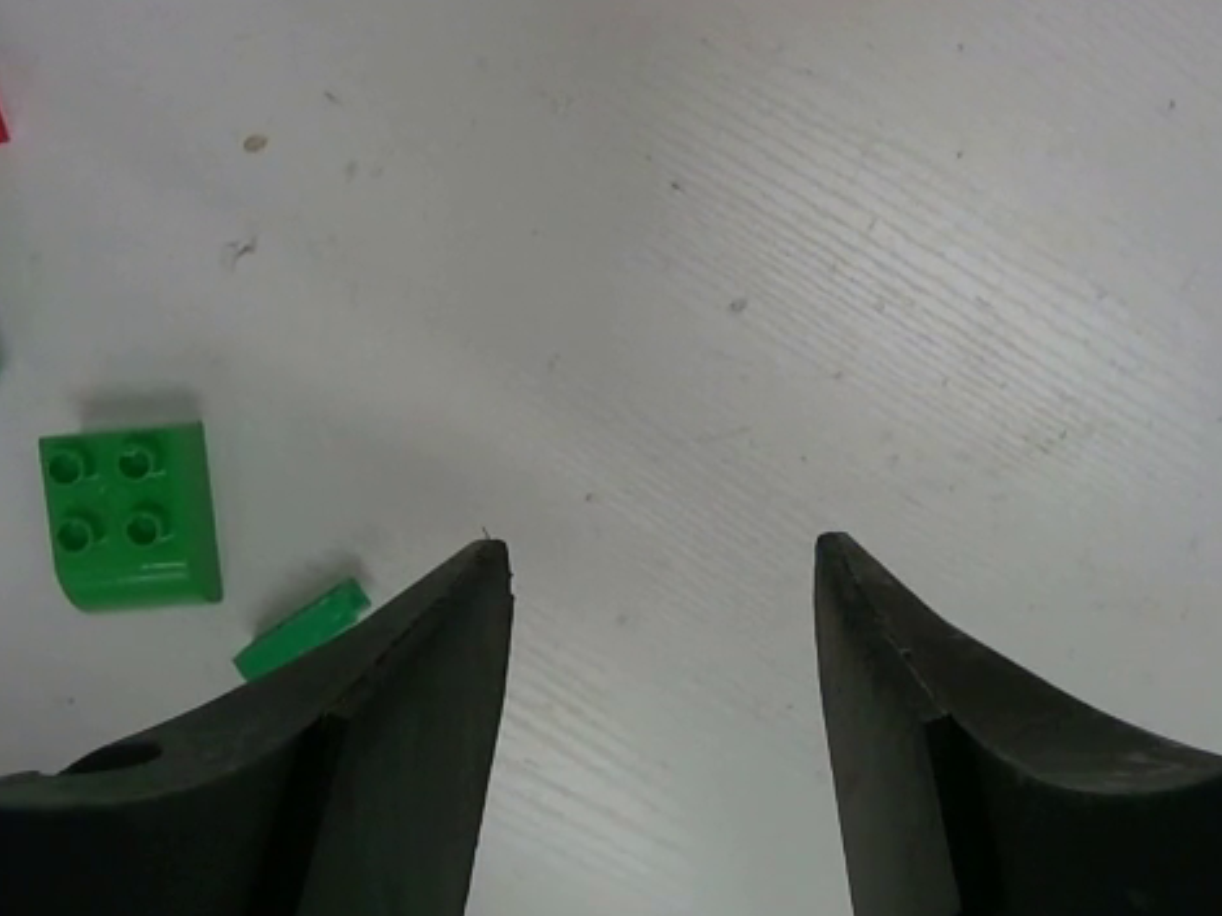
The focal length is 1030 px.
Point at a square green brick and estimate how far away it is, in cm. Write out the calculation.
Location: (131, 507)
Edges: (120, 432), (140, 604)
Apparent size = sqrt((140 - 120)^2 + (604 - 432)^2) = 173 px
Actual size ≈ 4.3 cm
Distance = focal length * actual size / apparent size = 1030 * 4.3 / 173 = 25.6 cm
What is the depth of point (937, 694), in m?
0.087
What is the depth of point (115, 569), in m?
0.245
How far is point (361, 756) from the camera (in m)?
0.082
